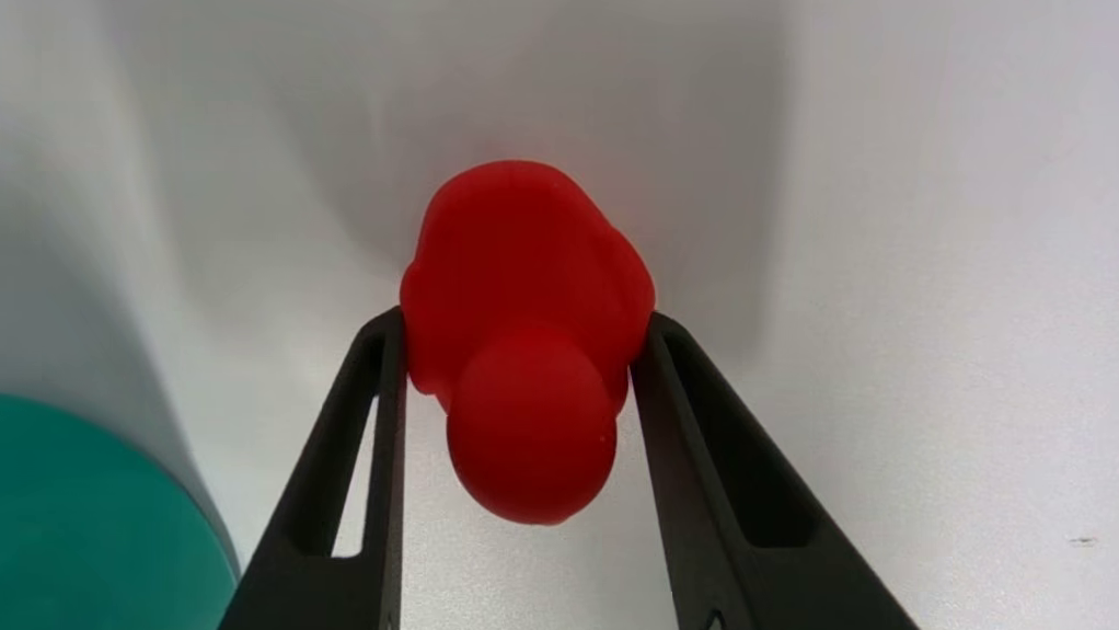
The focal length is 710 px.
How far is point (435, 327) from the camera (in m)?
0.10
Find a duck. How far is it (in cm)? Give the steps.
Location: (528, 312)
Opposite edges: (474, 498), (561, 171)
Span in the image = √((561 − 474)² + (498 − 171)²) = 338 px
Real span ≈ 4.9 cm
Depth = focal length × real span ÷ span in the image = 710 × 4.9 ÷ 338 = 10.3 cm
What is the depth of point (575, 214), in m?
0.10
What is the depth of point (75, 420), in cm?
14.7
